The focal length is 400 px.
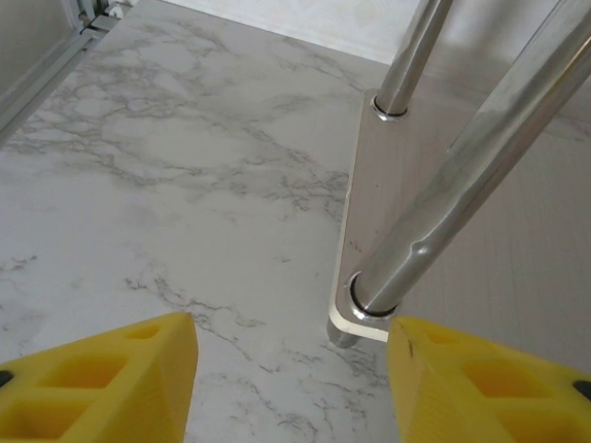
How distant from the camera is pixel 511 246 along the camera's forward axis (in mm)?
259

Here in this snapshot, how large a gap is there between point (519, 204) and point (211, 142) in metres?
0.247

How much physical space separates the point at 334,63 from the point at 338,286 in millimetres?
302

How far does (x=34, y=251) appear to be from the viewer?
27.3 cm

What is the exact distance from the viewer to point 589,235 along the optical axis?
275 mm

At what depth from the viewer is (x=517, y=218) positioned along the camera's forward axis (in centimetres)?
27.3

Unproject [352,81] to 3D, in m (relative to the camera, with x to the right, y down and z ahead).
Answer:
(0.061, -0.149, 0.427)

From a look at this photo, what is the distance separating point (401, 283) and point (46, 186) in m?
0.269

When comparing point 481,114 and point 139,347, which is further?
point 481,114

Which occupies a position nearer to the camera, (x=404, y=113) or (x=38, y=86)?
(x=404, y=113)

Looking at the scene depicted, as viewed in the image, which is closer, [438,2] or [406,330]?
[406,330]

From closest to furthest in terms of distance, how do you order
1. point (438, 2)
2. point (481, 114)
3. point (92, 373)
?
point (92, 373), point (481, 114), point (438, 2)

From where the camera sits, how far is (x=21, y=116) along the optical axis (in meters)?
0.340

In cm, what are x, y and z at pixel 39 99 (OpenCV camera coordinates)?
(-23.0, -11.0, 35.3)

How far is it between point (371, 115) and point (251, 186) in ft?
0.362

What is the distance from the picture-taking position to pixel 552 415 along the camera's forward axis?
0.058m

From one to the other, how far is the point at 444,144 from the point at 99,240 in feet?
0.859

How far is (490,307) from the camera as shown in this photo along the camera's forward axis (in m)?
0.233

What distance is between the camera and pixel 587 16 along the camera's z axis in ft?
0.275

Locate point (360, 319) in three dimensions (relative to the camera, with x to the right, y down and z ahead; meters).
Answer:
(0.035, 0.052, 0.216)

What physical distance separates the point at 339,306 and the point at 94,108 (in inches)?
11.07

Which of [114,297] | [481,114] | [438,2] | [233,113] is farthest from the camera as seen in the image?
[233,113]

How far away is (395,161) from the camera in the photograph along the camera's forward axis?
0.930 feet
